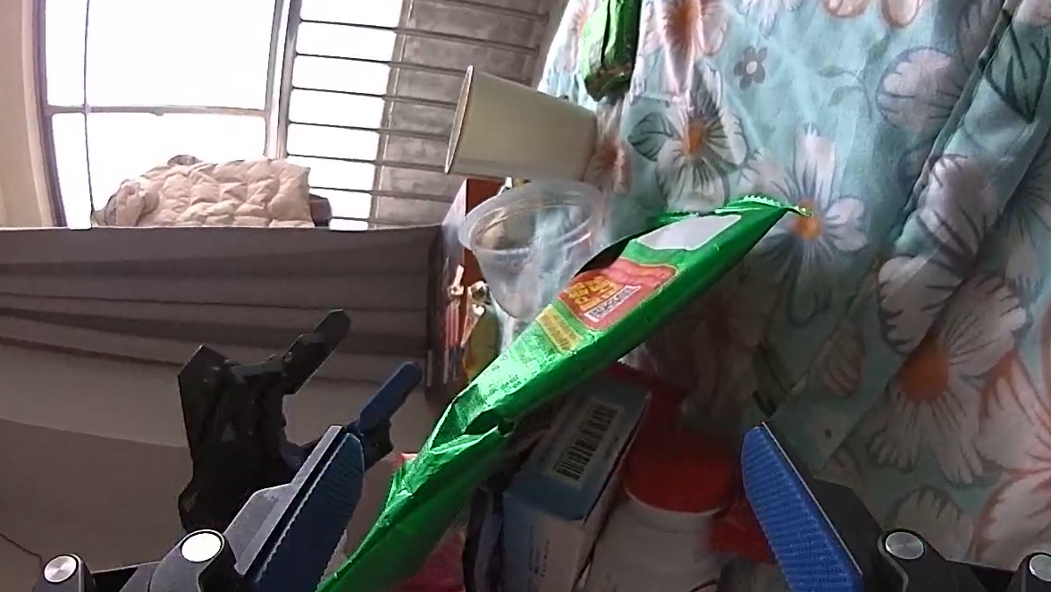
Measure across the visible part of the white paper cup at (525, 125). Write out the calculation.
Physical size ≈ 5.5 cm
Edge pixels: (513, 175), (535, 90)
Size in pixels = √((535 − 513)² + (175 − 90)²) = 88 px
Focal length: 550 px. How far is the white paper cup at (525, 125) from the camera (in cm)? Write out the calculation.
Depth = focal length × physical size / size in pixels = 550 × 5.5 / 88 = 34.4 cm
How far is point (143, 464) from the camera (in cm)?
108.0
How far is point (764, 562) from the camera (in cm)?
17.7
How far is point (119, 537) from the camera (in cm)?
107.0
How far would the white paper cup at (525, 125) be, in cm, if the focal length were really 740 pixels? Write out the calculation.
Depth = focal length × physical size / size in pixels = 740 × 5.5 / 88 = 46.2 cm
